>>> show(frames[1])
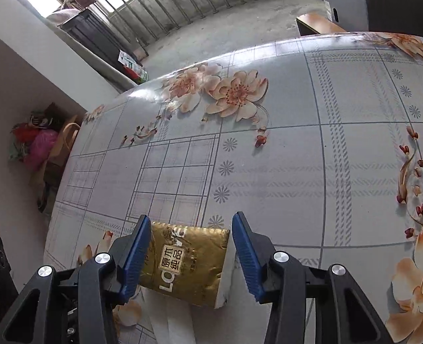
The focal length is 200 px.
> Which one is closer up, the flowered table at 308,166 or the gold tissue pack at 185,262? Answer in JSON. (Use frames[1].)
{"result": "gold tissue pack"}
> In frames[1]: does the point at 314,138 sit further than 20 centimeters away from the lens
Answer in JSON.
{"result": false}
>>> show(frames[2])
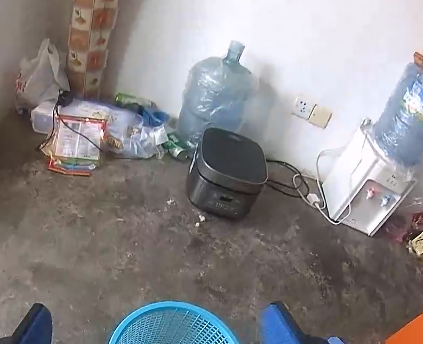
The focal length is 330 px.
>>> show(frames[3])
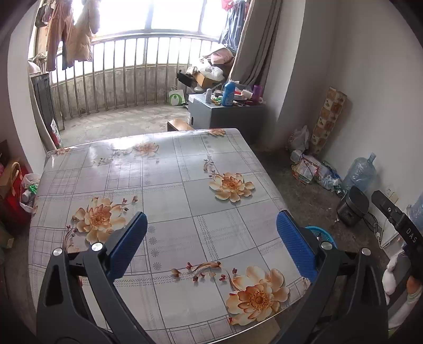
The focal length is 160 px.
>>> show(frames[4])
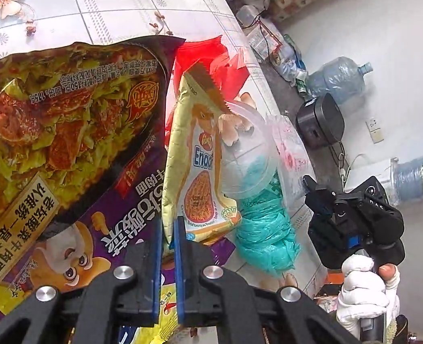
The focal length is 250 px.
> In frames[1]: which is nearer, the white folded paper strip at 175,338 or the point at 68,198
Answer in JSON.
{"result": "white folded paper strip at 175,338"}
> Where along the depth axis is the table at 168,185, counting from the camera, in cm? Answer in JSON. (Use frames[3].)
{"result_cm": 36.9}
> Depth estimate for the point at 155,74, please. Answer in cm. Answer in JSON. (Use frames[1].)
{"result_cm": 143.1}
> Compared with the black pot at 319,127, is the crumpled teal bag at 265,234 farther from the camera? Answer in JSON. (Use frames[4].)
{"result": false}
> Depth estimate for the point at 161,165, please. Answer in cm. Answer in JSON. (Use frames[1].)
{"result_cm": 22.1}
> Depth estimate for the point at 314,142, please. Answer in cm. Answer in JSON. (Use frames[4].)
{"result_cm": 124.8}
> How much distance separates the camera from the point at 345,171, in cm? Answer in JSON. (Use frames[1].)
{"result_cm": 13.2}
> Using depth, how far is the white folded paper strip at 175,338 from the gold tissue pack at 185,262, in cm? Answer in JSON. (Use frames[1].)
{"result_cm": 7.9}
